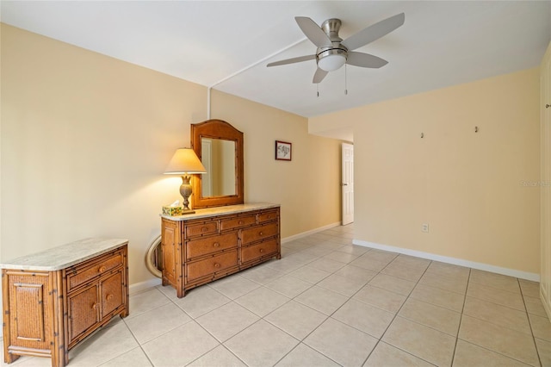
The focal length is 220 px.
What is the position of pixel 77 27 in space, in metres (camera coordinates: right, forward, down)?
(-1.64, 1.86, -1.29)

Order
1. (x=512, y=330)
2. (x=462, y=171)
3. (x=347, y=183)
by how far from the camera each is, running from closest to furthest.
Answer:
(x=512, y=330) < (x=462, y=171) < (x=347, y=183)

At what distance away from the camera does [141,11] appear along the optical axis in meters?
1.68

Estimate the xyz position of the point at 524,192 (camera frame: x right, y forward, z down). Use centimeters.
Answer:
(295, 266, 11)

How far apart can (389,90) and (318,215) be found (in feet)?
9.07

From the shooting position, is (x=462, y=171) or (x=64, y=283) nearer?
(x=64, y=283)

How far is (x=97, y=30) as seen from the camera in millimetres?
1903

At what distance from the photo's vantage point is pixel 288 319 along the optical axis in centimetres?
193

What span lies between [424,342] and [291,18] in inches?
104

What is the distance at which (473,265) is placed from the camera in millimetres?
2969

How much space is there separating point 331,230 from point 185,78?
4077 mm

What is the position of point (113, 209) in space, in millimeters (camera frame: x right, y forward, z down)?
(-1674, 2314, 271)

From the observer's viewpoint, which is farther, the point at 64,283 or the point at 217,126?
the point at 217,126

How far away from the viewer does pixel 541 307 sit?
2055 millimetres

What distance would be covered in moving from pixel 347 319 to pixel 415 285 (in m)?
1.12

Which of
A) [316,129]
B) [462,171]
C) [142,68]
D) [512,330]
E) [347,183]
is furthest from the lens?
[347,183]

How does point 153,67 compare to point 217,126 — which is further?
point 217,126

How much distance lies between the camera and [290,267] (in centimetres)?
305

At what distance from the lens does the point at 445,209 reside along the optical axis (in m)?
3.18

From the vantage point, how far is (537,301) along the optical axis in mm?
2170

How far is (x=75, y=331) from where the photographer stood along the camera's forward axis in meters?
1.53

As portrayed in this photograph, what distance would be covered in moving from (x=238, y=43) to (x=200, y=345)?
99.5 inches

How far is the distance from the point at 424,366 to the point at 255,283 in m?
1.67
